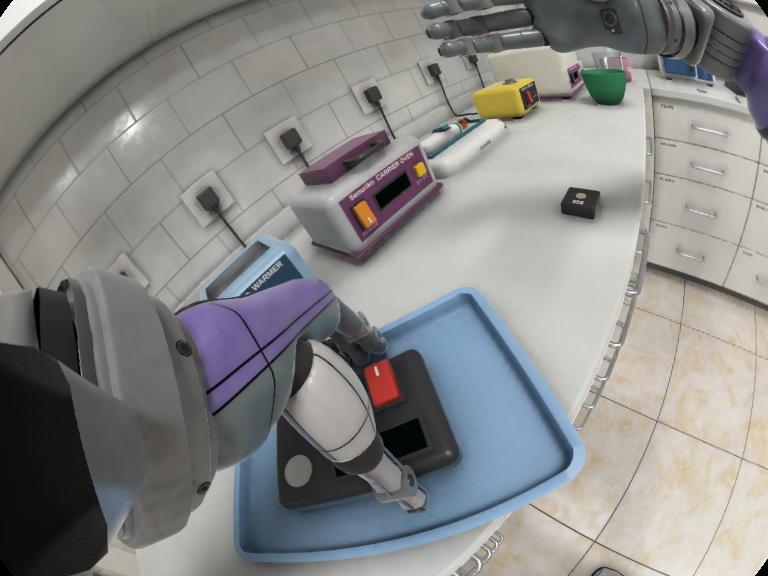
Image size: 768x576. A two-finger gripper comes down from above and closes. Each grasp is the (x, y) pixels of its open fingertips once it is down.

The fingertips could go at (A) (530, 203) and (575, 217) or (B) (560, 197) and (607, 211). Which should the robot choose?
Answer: B

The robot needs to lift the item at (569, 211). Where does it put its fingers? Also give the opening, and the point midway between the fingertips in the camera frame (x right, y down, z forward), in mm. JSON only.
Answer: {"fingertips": [[558, 203], [605, 207]], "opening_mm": 56, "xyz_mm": [217, -90, 249]}

